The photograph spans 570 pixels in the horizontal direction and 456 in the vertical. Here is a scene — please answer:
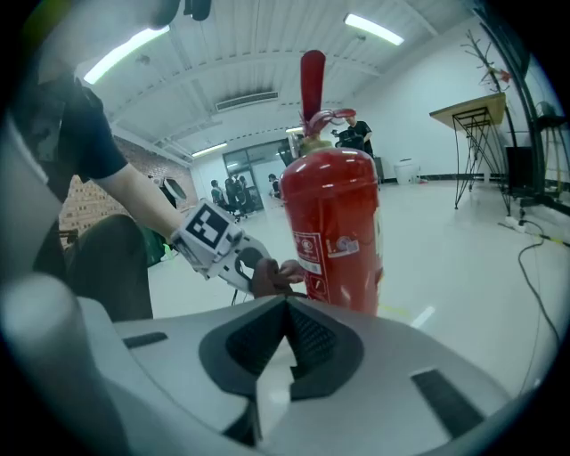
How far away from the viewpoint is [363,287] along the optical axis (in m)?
0.142

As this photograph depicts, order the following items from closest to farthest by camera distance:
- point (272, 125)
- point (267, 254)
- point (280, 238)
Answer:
point (267, 254), point (280, 238), point (272, 125)

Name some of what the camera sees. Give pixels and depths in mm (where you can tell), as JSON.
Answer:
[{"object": "high table", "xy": [468, 110]}, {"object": "cloth", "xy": [266, 279], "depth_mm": 202}]

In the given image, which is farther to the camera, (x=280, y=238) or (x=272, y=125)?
(x=272, y=125)

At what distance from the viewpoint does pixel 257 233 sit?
157.0 cm

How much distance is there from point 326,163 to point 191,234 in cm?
18.0

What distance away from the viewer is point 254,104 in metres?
2.436

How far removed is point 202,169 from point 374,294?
5.765 meters

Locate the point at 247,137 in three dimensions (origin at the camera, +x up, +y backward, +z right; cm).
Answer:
(334.5, -445.9, -140.8)

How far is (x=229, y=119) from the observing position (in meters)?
2.943

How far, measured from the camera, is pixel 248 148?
4.838 metres

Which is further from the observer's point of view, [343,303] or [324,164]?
[343,303]

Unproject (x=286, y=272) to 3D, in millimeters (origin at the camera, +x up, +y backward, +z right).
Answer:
(-94, -257, 4)

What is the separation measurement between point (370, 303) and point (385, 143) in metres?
4.209

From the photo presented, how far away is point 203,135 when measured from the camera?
325.3 cm

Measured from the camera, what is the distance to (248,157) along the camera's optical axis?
4.878 meters

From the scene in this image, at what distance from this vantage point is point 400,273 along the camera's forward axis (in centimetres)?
39.0

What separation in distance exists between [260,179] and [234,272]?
5.334 meters
